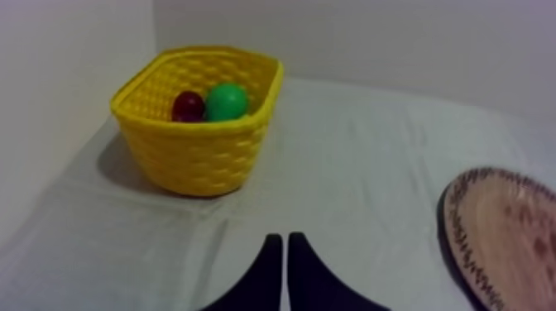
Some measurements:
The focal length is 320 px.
green fruit pixel = (x=227, y=100)
depth to the spot at pixel (x=73, y=84) = 40.7 centimetres
more distant of the spot at pixel (x=356, y=193) / the spot at pixel (x=529, y=158) = the spot at pixel (x=529, y=158)
red fruit (x, y) = (x=189, y=106)
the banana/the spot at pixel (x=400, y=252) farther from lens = not in frame
